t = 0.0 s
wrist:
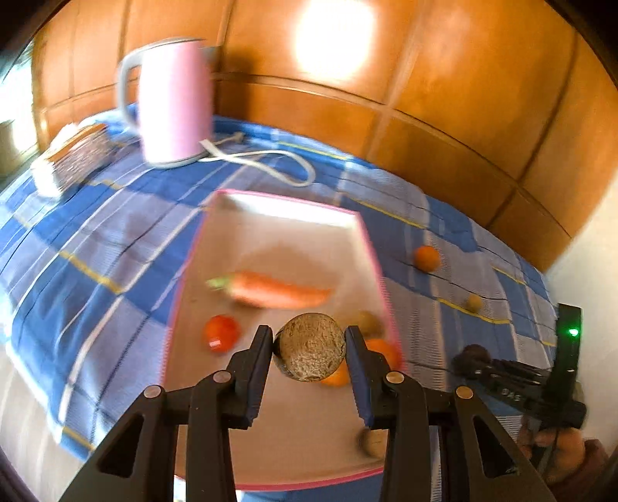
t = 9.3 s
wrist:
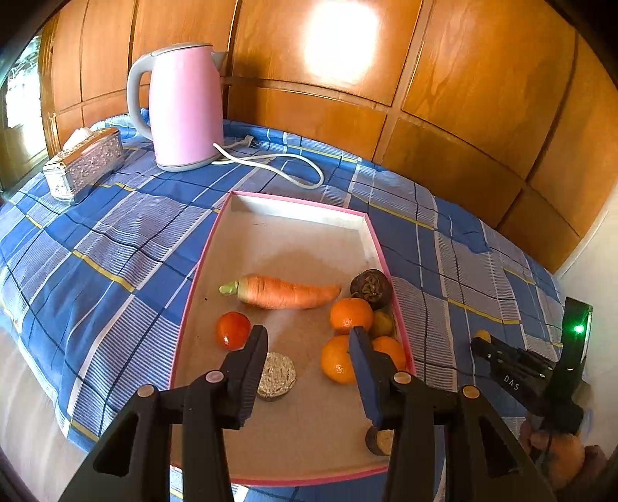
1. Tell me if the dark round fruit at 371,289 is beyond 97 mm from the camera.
Yes.
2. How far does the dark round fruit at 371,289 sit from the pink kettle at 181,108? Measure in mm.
401
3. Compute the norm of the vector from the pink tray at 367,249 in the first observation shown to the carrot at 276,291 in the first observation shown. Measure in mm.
128
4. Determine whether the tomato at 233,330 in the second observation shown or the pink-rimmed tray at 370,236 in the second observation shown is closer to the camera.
tomato
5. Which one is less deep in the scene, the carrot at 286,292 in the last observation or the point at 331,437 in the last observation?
point at 331,437 in the last observation
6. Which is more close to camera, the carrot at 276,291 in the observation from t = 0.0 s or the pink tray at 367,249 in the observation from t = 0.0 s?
carrot
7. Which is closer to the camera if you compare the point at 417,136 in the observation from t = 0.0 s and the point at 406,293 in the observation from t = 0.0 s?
point at 406,293 in the observation from t = 0.0 s
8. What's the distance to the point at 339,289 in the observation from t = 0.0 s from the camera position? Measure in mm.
257
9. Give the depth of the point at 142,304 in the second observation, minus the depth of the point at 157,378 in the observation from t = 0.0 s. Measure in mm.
39
